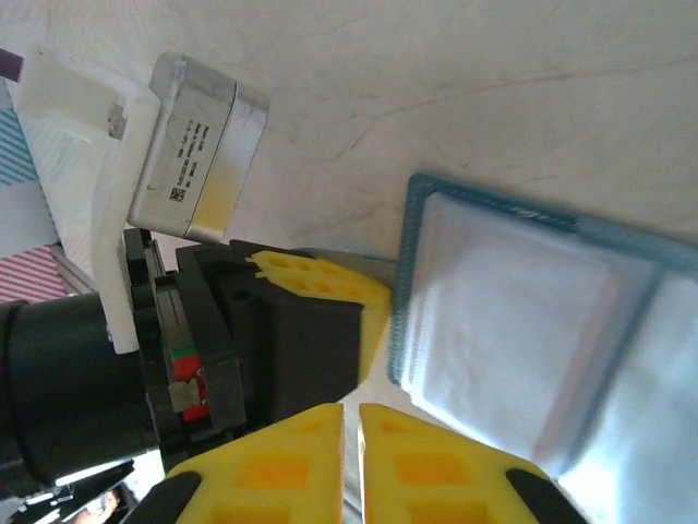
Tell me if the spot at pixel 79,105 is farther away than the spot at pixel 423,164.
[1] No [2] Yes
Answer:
1
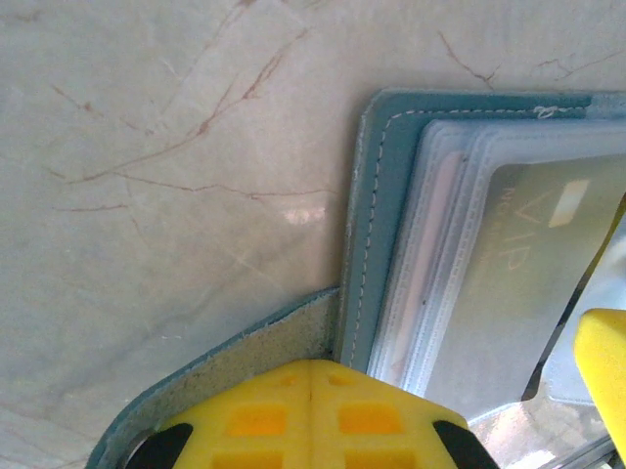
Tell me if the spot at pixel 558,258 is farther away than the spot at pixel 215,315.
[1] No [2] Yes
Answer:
2
